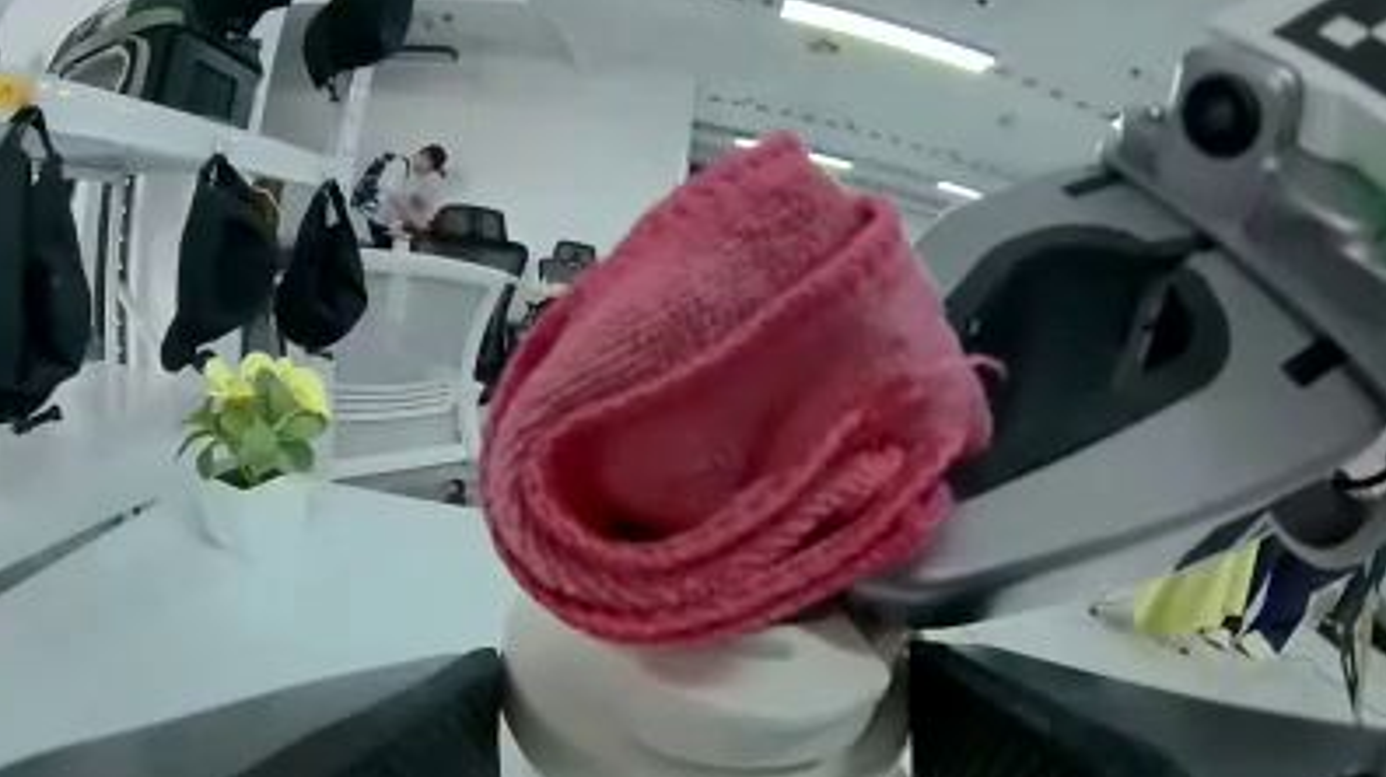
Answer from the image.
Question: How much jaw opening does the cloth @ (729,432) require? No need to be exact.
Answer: Around 3 inches.

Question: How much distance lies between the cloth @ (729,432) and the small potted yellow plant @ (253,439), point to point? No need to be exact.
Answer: Around 16 inches.

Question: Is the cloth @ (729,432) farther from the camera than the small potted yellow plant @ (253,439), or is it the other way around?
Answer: The small potted yellow plant.

